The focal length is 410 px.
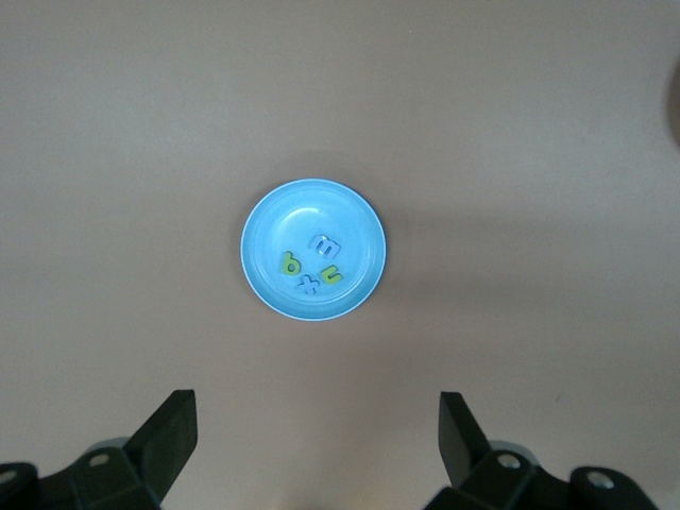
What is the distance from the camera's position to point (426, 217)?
594 mm

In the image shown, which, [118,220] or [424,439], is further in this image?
[424,439]

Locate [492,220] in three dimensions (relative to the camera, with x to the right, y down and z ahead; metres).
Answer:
(0.218, -0.057, 0.600)

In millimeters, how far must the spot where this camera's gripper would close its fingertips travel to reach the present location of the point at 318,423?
529

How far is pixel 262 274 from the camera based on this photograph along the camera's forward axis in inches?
23.18

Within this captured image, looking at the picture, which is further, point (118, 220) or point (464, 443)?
point (118, 220)

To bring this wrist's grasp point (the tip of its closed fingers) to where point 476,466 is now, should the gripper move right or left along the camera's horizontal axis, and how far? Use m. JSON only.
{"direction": "right", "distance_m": 0.045}

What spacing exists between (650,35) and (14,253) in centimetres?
93.0

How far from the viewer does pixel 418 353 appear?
2.088 feet

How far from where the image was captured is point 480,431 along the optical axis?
0.398ft

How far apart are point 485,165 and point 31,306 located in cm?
68.3

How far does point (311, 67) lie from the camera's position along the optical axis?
0.544 m

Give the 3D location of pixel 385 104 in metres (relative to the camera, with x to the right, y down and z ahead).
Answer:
(0.057, -0.211, 0.559)

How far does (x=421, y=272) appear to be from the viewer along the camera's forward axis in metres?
0.610

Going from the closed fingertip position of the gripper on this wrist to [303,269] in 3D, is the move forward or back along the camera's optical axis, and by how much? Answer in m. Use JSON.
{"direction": "forward", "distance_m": 0.430}

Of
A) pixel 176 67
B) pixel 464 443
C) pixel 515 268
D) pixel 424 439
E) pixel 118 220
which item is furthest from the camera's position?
pixel 424 439

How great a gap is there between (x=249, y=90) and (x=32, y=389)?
0.549 m

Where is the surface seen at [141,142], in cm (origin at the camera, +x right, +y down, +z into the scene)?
(-27.2, -15.8, 55.3)

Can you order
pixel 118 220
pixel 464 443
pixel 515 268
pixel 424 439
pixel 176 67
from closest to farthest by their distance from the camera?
pixel 464 443 → pixel 176 67 → pixel 118 220 → pixel 515 268 → pixel 424 439

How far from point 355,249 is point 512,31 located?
36.2 centimetres

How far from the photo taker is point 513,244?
610 millimetres

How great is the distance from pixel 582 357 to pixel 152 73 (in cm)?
75.9

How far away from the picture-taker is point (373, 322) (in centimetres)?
62.2

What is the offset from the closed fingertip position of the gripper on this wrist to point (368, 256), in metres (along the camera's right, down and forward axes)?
(0.046, -0.067, 0.429)

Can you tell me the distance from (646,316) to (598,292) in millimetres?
93

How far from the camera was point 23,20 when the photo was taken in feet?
1.693
